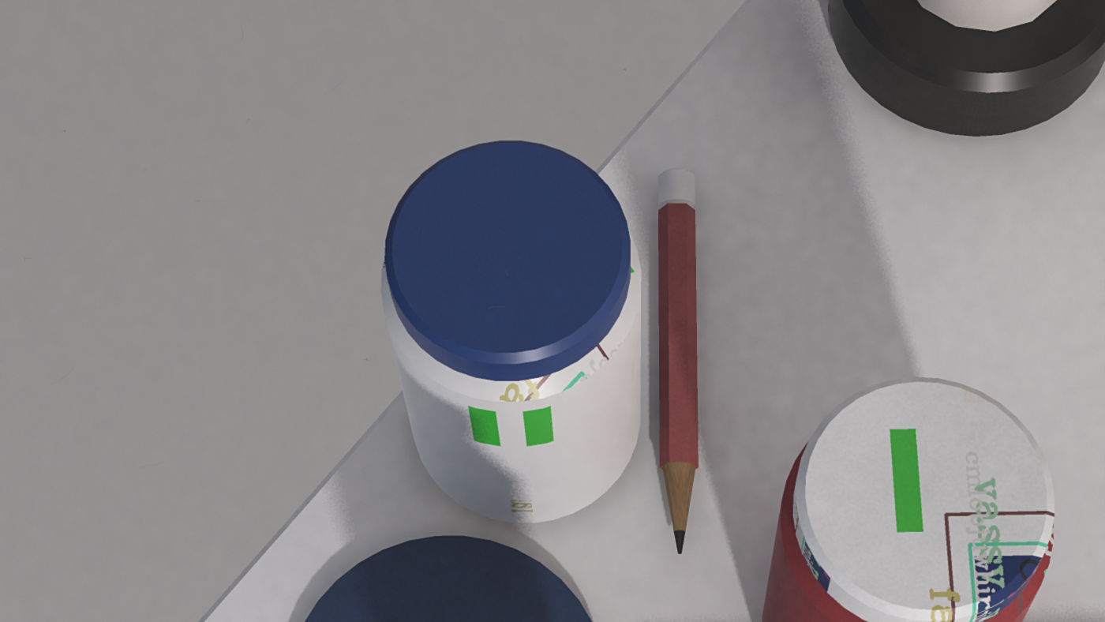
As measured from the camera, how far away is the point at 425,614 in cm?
66.9

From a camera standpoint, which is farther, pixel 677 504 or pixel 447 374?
pixel 677 504

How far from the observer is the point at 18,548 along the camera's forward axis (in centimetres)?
161.3

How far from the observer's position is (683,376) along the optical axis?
0.688 metres

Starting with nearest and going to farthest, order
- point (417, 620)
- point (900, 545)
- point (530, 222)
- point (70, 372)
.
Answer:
point (900, 545)
point (530, 222)
point (417, 620)
point (70, 372)

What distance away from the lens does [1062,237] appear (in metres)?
0.712

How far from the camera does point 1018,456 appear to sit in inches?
21.99

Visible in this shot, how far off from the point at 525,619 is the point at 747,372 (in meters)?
0.097

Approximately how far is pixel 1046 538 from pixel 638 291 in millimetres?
117

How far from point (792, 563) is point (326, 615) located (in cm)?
15.6

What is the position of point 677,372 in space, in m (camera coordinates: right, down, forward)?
(0.035, 0.017, 0.688)

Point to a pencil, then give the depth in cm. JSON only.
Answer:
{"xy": [677, 342], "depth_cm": 69.2}

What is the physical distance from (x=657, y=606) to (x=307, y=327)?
101.9 centimetres

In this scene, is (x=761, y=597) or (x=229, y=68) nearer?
(x=761, y=597)

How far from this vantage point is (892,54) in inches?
27.61

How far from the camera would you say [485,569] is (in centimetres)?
67.4

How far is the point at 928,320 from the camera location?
703mm

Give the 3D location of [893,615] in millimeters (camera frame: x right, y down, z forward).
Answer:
(76, 68, 547)
